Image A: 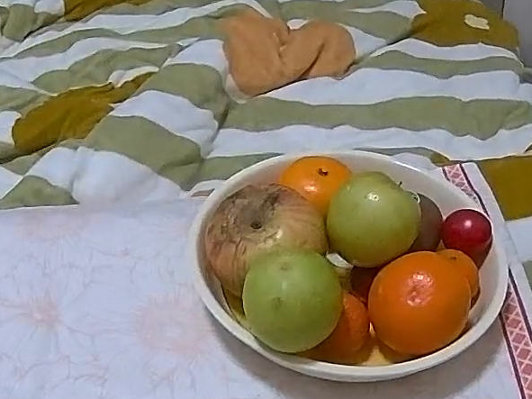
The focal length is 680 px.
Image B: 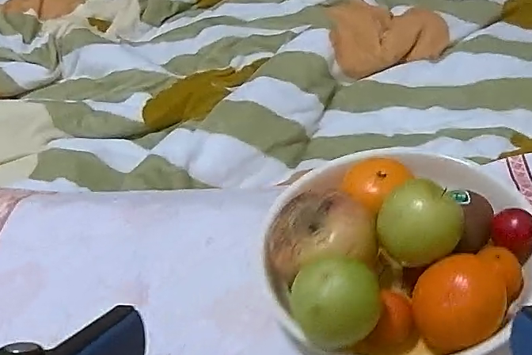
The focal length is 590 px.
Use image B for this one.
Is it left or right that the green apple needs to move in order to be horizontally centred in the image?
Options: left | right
left
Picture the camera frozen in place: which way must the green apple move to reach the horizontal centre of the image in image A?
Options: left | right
left
